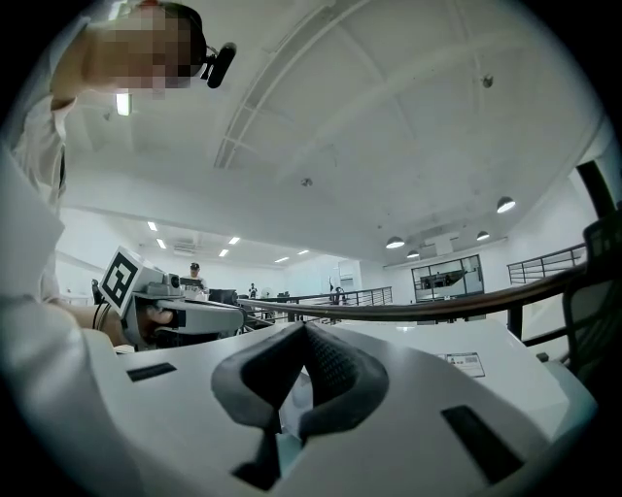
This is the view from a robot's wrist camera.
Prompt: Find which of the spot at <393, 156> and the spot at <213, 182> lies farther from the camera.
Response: the spot at <393, 156>

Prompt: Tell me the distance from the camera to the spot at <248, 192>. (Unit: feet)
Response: 8.8 ft

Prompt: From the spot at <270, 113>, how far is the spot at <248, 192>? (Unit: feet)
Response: 4.9 ft

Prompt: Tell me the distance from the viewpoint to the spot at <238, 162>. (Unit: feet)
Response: 8.2 ft

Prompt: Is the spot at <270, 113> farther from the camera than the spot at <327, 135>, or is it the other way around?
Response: the spot at <327, 135>

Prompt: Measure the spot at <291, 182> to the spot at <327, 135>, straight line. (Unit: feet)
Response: 4.5 ft

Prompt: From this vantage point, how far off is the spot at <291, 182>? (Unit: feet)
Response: 10.8 ft

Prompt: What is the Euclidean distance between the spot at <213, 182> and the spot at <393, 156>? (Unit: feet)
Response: 11.9 ft

